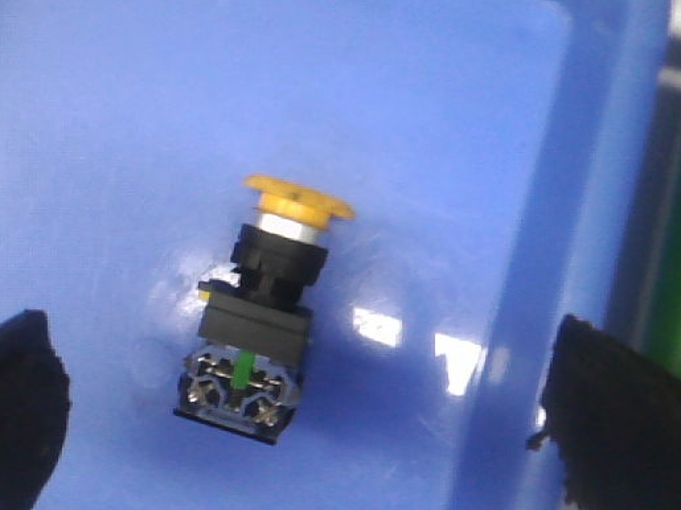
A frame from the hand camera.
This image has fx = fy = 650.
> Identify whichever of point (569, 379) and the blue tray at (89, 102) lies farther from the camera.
The more distant is the blue tray at (89, 102).
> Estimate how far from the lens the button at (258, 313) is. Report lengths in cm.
About 20.2 cm from the camera.
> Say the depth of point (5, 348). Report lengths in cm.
About 8.0 cm.
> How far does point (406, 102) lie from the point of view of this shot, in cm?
The camera is 24.3 cm from point (406, 102).
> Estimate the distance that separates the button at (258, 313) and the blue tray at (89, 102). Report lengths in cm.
I'd say 10.7 cm.
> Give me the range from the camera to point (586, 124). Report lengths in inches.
Depth: 8.4 in.
